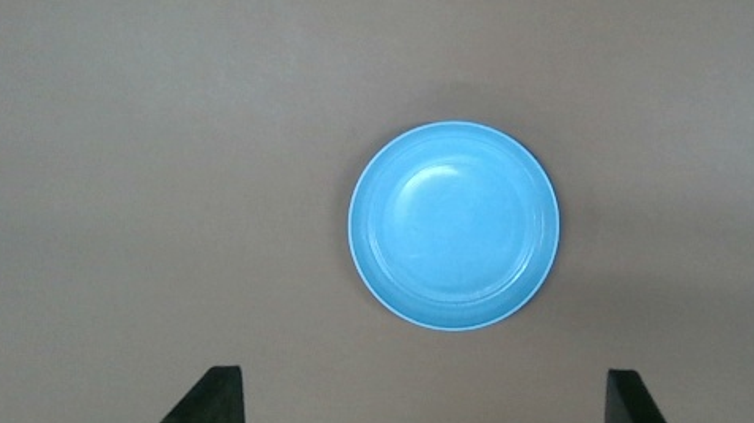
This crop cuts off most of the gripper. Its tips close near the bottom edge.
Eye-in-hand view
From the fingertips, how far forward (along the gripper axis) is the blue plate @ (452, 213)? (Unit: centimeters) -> 43.8 cm
